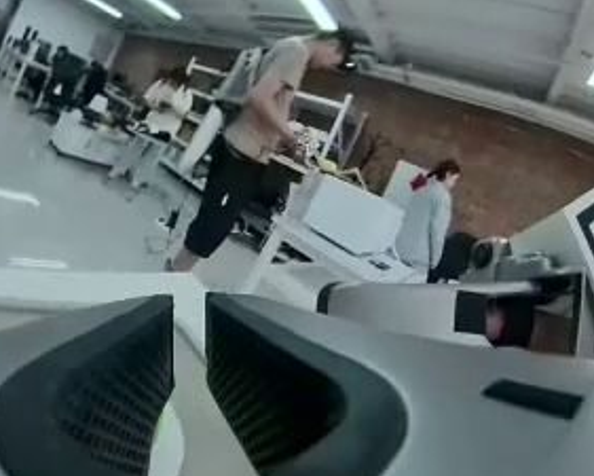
Question: distance from camera to the surface at (34, 170)?
A: 7.0 ft
B: 3.4 ft
C: 1.7 ft
D: 0.8 ft
Answer: A: 7.0 ft

Question: Let me know how far beyond the surface at (58, 193) the surface at (49, 56) sits along the viewing direction.
A: 0.6 ft
B: 4.6 ft
C: 2.3 ft
D: 1.1 ft
Answer: B: 4.6 ft

Question: Need depth of the surface at (423, 66) from the camera.
A: 12.8 ft
B: 23.1 ft
Answer: A: 12.8 ft

Question: Measure the surface at (423, 66) to the surface at (413, 45), straight line.
A: 0.7 ft
B: 0.3 ft
C: 0.2 ft
D: 1.6 ft
Answer: D: 1.6 ft

Question: What depth does the camera see the surface at (51, 106) at?
A: 20.5 ft
B: 11.8 ft
Answer: B: 11.8 ft

